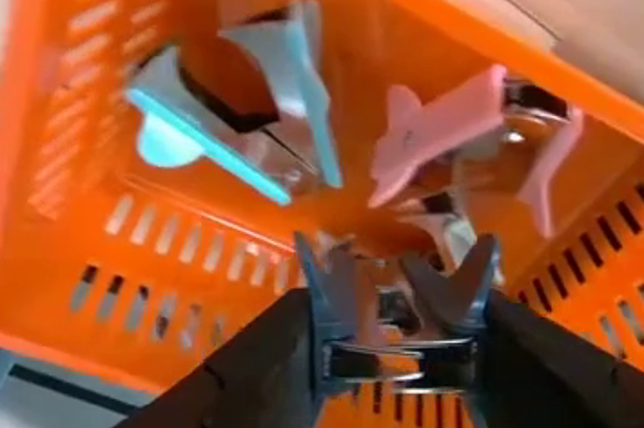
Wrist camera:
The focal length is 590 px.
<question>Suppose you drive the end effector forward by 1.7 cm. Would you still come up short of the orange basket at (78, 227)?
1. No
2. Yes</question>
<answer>2.</answer>
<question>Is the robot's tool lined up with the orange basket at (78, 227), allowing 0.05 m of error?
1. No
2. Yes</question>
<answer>1.</answer>
